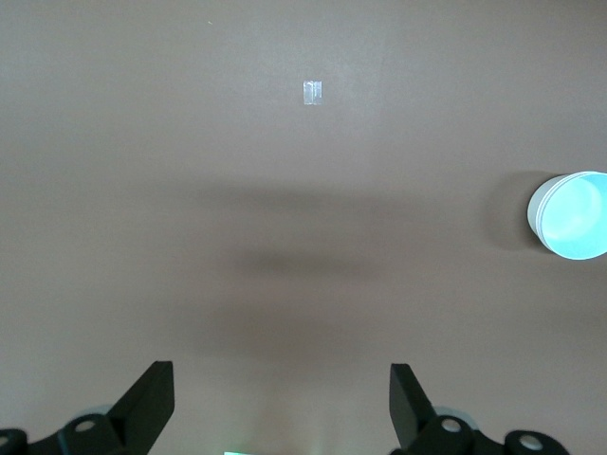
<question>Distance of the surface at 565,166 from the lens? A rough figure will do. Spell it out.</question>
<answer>Fifty-two centimetres.</answer>
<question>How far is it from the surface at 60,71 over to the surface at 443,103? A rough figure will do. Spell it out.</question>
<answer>Fifty-three centimetres.</answer>
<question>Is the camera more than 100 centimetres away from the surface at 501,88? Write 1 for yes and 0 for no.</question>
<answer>0</answer>
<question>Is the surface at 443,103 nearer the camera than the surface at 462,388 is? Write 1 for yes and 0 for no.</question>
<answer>1</answer>
